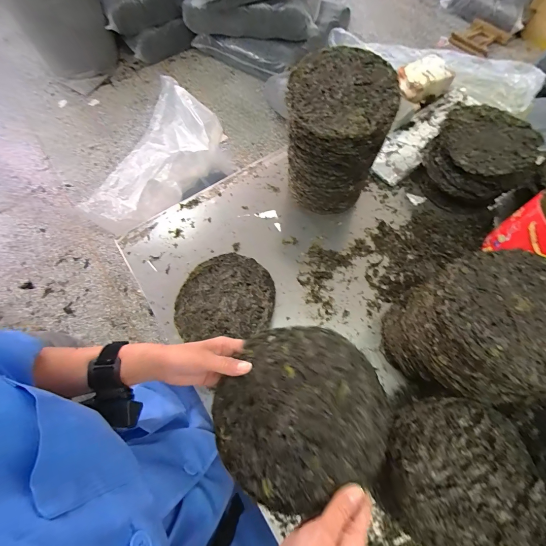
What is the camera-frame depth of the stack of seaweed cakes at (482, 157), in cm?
72.8
